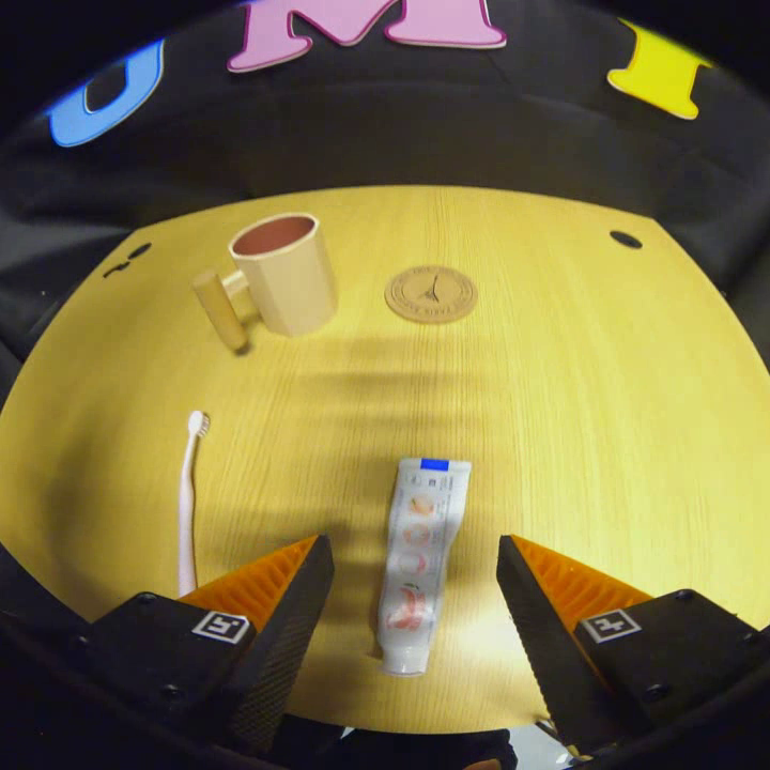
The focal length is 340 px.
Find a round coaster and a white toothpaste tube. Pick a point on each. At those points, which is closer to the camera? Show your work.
Round coaster: pixel (431, 294), depth ≈ 34.0 cm
White toothpaste tube: pixel (416, 561), depth ≈ 18.3 cm
Comparison: 18.3 < 34.0
Closer: white toothpaste tube
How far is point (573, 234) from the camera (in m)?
0.41
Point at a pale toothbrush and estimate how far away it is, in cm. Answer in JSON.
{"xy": [187, 497], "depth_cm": 22.2}
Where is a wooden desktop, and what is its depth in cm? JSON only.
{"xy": [603, 406], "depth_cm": 26.6}
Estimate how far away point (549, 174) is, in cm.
43.4
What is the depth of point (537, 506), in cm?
22.3
